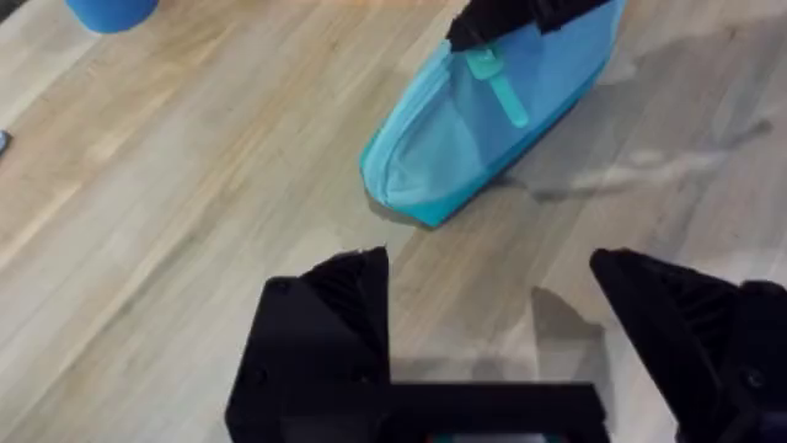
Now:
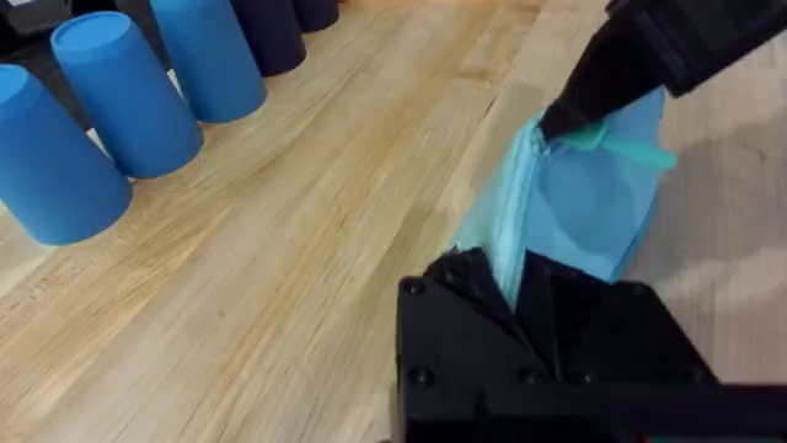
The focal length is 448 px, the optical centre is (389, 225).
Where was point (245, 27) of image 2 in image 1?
out of view
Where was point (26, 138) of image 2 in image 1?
out of view
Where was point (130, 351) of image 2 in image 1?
[162, 126]
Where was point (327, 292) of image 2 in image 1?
[312, 103]
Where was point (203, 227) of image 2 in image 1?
[218, 33]
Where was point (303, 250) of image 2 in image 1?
[297, 66]
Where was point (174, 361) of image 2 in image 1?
[193, 137]
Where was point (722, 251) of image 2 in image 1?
[645, 118]
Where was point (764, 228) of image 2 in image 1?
[693, 103]
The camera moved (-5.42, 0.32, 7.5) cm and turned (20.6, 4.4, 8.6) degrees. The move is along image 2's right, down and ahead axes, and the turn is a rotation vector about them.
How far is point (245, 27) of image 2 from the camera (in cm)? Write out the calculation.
In image 1: out of view, so can't triangulate
Depth by eye ≈ 40.4 cm
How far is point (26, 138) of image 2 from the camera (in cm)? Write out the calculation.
In image 1: out of view, so can't triangulate
Depth by eye ≈ 26.9 cm
